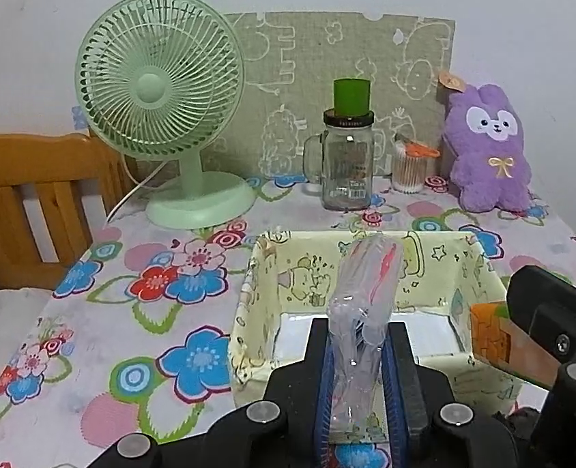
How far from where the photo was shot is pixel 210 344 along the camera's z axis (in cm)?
38.7

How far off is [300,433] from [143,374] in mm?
325

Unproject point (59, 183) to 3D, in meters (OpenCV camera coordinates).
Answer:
(-0.448, -0.093, 0.728)

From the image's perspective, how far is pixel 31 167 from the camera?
711 mm

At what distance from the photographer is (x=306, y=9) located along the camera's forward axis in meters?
0.599

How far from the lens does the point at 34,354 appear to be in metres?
0.368

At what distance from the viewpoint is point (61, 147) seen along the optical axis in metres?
0.687

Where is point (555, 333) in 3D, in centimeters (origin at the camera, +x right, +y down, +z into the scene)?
(6.3, 2.5, 8.4)

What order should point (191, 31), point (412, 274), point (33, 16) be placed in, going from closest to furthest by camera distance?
point (412, 274) < point (191, 31) < point (33, 16)

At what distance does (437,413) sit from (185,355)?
0.340m

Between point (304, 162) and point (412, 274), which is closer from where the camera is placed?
point (412, 274)

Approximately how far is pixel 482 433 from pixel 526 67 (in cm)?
74.6

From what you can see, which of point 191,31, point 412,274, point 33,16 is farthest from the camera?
point 33,16

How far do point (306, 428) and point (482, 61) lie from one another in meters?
0.713

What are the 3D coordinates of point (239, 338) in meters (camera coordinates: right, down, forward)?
(-0.032, 0.066, 0.260)

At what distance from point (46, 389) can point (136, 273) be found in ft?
0.642

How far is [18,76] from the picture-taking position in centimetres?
65.1

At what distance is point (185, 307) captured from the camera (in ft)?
1.433

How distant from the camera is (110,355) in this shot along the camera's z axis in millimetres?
373

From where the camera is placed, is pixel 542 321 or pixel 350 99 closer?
pixel 542 321

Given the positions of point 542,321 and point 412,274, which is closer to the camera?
point 542,321

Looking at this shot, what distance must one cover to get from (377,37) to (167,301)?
50.3 centimetres

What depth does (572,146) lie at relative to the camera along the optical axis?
2.212 ft
